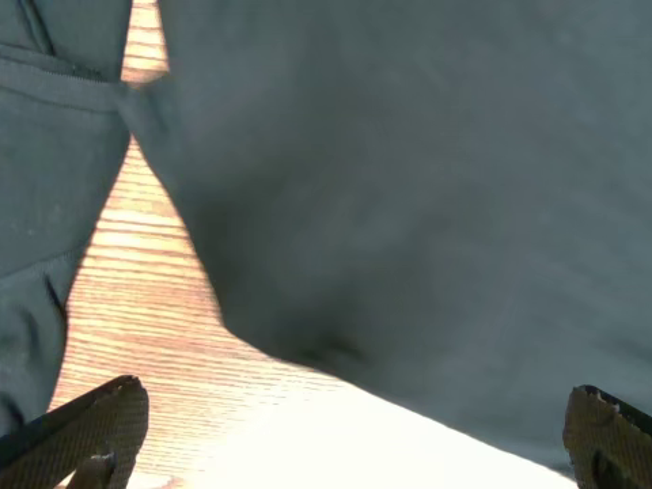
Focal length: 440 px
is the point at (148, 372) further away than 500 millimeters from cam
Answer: no
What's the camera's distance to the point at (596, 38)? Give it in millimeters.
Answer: approximately 212 millimeters
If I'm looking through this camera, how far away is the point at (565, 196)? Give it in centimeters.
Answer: approximately 22.6 centimeters
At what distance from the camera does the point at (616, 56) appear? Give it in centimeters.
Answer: approximately 21.2 centimeters
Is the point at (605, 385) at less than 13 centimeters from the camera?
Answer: no
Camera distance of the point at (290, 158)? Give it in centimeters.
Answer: approximately 23.6 centimeters
